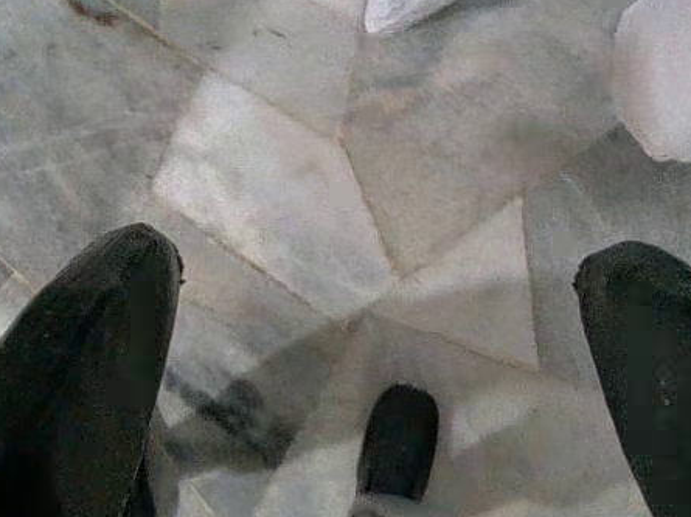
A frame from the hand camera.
(1) What depth would a depth sensor at the camera report for the spot at (x=201, y=180)? Report lengths in mm. Write numbers in words.
Solution: six hundred seventy-seven millimetres
(2) Work out how far the spot at (x=438, y=174) is from the camera's viewpoint. Report lengths in mm. Write numbers in words.
Solution: six hundred fifty-one millimetres
(3) If I'm looking through this camera, how far away is the spot at (x=541, y=280)? Report lengths in mm. Write numbers in words.
Solution: six hundred thirty millimetres
(4) Estimate the real-world distance between the spot at (x=621, y=190) and the spot at (x=225, y=157). Report lengths in mm. Write numbers in words.
Solution: four hundred eight millimetres
(5) Range to the spot at (x=621, y=190)? Report lengths in mm. Write numbers in words.
Solution: six hundred twenty-eight millimetres
(6) Find the depth of the spot at (x=225, y=157). Report lengths in mm. Write numbers in words.
Solution: six hundred seventy-six millimetres
(7) Let me know the depth of the spot at (x=503, y=14). Report lengths in mm. Write numbers in words.
Solution: six hundred fifty-eight millimetres
